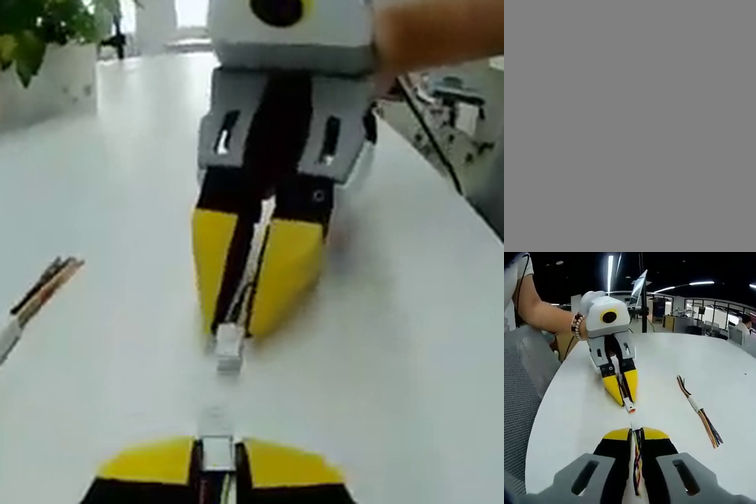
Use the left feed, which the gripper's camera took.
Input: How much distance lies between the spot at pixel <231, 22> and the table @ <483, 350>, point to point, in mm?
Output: Around 185 millimeters.
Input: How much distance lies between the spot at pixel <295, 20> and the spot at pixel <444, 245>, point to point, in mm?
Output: Around 159 millimeters.
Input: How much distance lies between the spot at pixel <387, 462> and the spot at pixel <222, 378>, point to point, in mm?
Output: Around 69 millimeters.
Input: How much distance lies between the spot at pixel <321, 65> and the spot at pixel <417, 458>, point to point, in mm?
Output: Around 172 millimeters.
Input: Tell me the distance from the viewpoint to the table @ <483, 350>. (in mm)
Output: That's 160 millimeters.
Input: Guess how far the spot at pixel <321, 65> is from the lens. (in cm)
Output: I'd say 18.3 centimeters.
